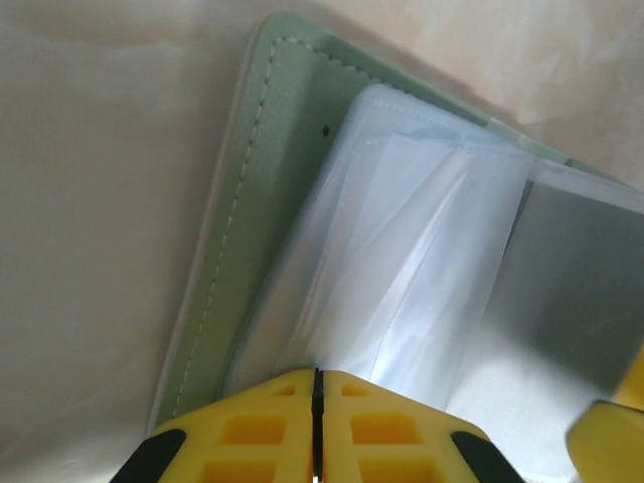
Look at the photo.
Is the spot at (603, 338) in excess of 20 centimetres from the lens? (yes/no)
No.
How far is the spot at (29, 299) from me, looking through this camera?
6.1 centimetres.
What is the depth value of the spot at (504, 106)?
9.8 centimetres.
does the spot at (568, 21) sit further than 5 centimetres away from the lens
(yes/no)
Yes.
